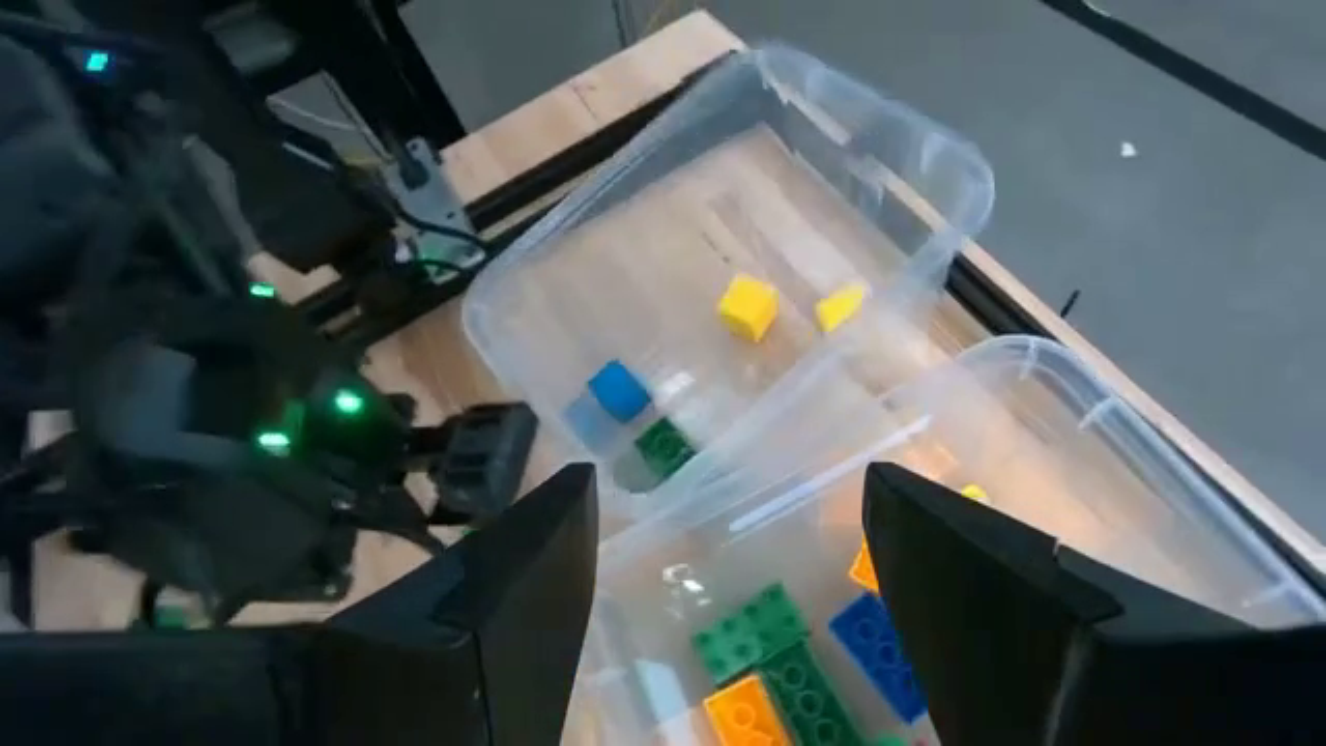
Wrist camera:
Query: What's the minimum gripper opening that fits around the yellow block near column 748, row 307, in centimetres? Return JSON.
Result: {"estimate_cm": 4.0}
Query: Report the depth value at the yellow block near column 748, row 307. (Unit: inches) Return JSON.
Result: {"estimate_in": 19.4}
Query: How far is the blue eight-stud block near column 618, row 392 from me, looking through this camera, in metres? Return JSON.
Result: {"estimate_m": 0.468}
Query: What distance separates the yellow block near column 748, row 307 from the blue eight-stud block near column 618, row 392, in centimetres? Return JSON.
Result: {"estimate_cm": 11.5}
